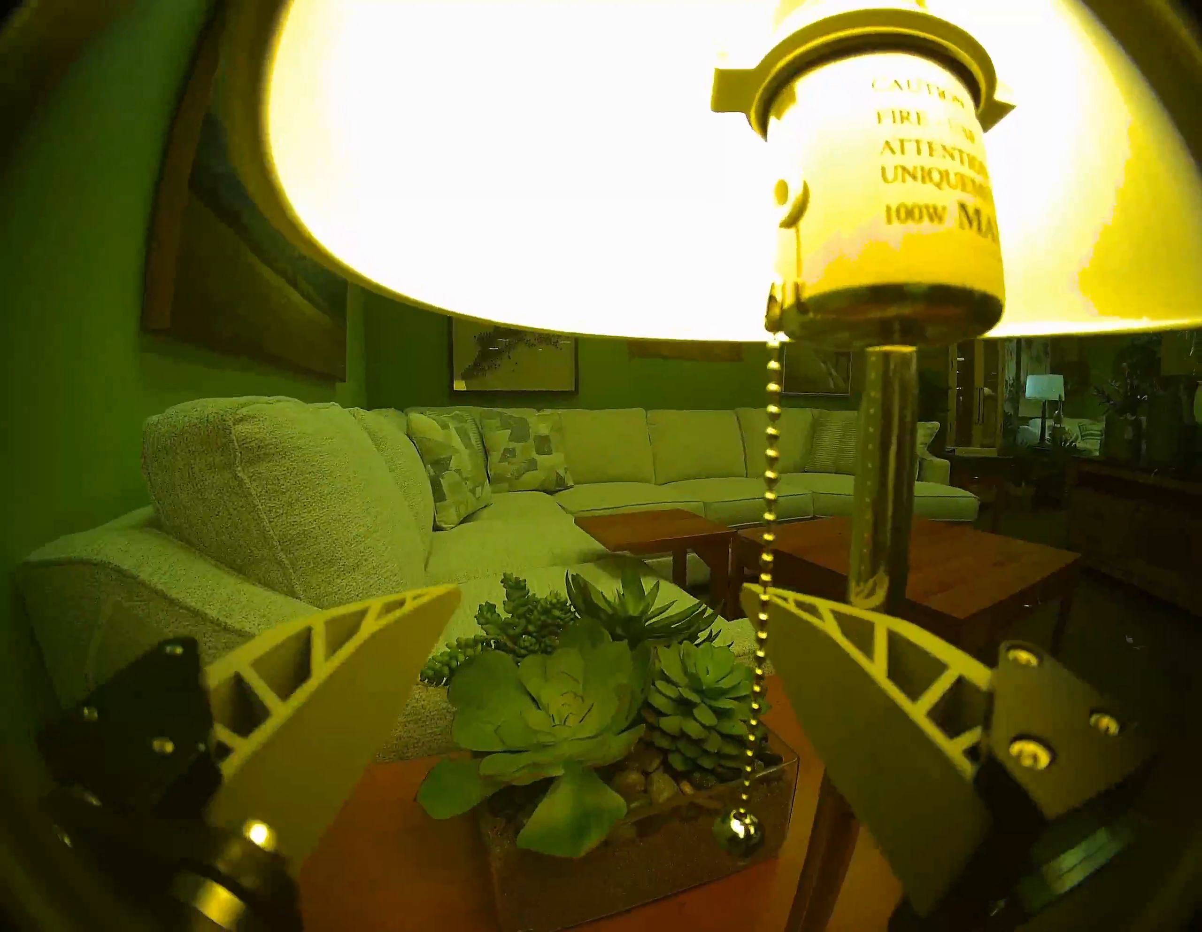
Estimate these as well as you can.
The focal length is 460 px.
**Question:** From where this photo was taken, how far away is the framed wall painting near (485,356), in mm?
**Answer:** 2655mm

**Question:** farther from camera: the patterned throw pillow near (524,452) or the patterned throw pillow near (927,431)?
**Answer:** the patterned throw pillow near (927,431)

